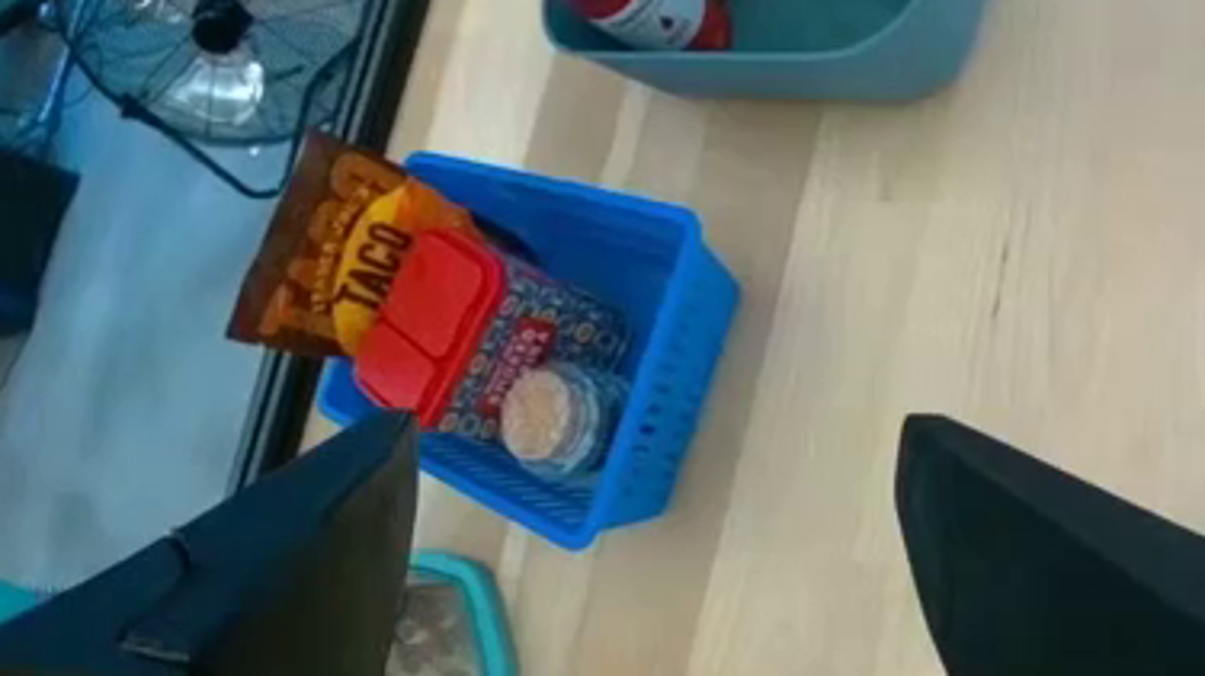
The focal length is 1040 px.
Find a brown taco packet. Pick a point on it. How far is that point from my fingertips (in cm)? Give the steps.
Where the fingertips would meet: pixel (653, 457), depth ≈ 11.0 cm
Brown taco packet: pixel (350, 216), depth ≈ 37.2 cm
Ahead = object depth − fingertip depth = 37.2 − 11.0 = 26.2 cm
Right of the fingertips ≈ -8.4 cm
Down from the fingertips ≈ -4.0 cm
Distance = √(ahead² + right² + down²) = √(26.2² + (-8.4)² + (-4.0)²) = 27.8 cm
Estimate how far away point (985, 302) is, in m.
0.320
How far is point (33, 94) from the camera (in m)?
3.066
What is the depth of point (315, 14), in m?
1.827
